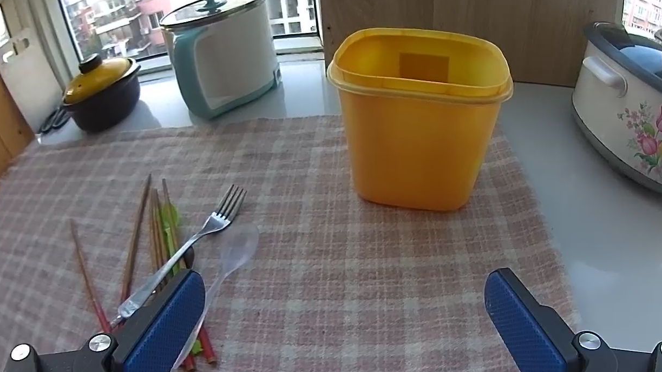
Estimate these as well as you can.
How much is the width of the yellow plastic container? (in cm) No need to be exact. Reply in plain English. I'd put it at 12 cm.
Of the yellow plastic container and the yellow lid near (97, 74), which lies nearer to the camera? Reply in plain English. The yellow plastic container is nearer.
